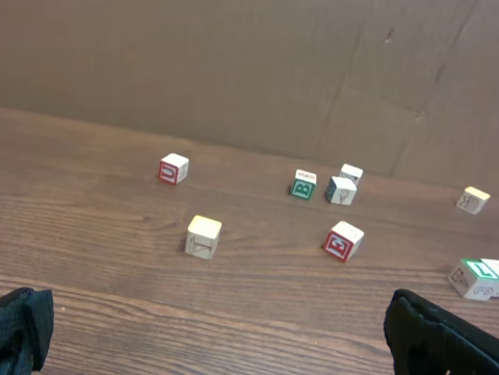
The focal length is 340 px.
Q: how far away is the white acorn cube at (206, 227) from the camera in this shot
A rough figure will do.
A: 35 cm, roughly.
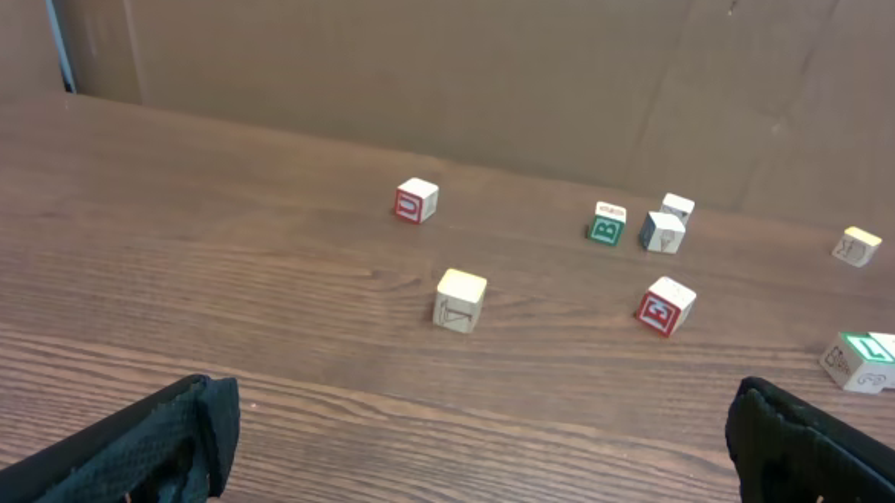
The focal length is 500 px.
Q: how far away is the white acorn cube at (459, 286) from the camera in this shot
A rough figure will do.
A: 35 cm, roughly.
